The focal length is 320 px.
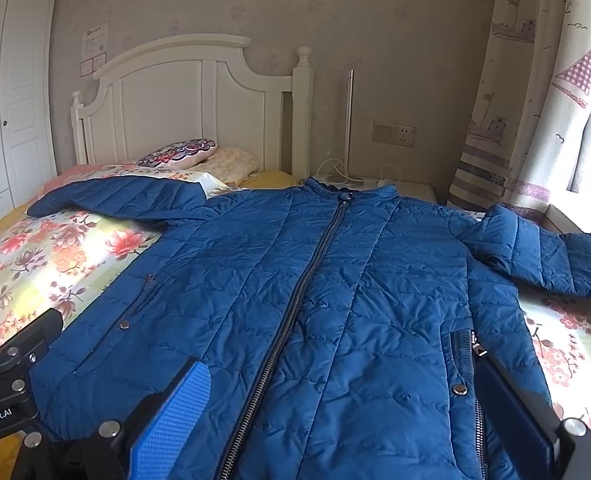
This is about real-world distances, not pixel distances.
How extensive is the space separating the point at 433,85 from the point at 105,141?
1722 mm

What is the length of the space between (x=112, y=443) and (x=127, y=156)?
1.857 meters

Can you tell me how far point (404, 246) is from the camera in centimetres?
43.8

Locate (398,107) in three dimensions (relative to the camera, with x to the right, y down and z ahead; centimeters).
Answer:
(39.6, -54.5, 117.4)

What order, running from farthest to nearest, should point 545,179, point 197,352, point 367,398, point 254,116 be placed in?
point 254,116 > point 545,179 > point 197,352 > point 367,398

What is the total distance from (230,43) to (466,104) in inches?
40.35

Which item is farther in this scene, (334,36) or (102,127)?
(102,127)

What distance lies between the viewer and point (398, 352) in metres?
0.261

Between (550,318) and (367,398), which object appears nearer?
(367,398)

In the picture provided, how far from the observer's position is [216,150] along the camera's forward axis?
52.37 inches

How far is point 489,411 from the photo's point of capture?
3.02 inches

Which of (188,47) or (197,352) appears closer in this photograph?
(197,352)

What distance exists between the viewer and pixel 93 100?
1523 mm

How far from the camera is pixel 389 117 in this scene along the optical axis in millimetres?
1202

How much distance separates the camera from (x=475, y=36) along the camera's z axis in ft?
3.063

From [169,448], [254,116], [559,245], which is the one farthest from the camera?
[254,116]

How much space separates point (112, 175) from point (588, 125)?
4.125 ft

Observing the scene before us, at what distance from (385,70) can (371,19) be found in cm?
23.3

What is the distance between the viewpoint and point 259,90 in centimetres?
127.2

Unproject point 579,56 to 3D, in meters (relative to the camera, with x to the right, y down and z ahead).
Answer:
(0.507, -0.377, 0.349)

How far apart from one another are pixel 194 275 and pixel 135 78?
4.986 feet

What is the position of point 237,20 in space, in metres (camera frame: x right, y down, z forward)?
(-0.296, -0.986, 1.181)

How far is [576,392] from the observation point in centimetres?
20.2
